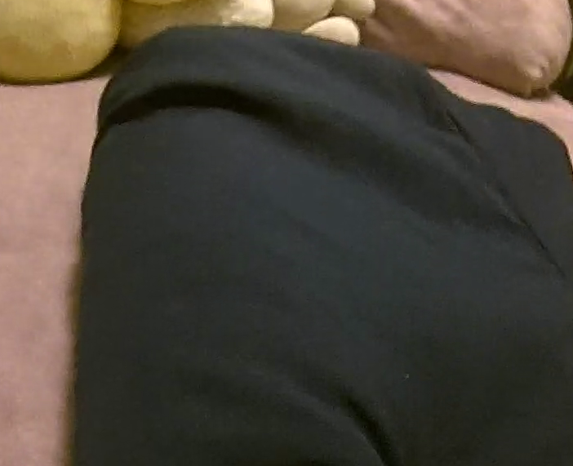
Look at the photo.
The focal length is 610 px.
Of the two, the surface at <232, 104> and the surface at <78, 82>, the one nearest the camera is the surface at <232, 104>.
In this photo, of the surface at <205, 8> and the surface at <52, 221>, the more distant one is the surface at <205, 8>.
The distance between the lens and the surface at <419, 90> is 27 centimetres.
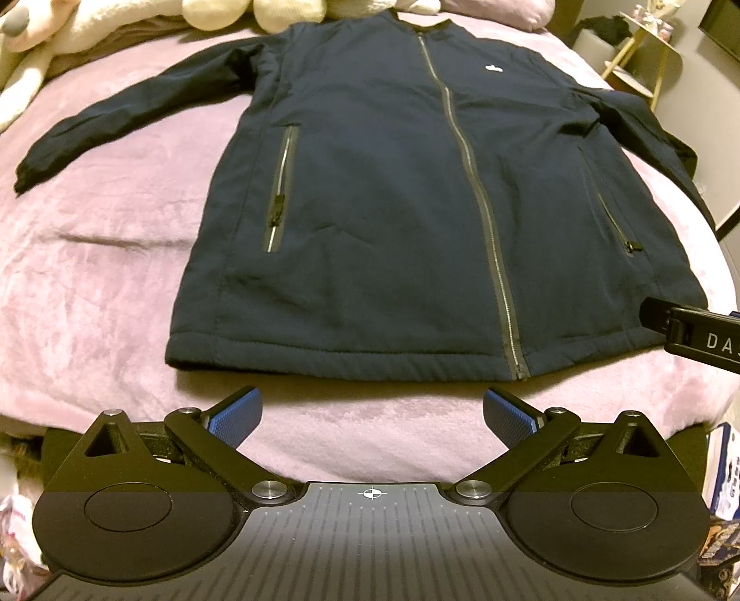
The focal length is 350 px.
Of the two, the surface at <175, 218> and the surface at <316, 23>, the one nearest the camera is the surface at <175, 218>.
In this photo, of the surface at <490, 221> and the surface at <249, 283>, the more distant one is the surface at <490, 221>.
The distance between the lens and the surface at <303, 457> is 21 centimetres.
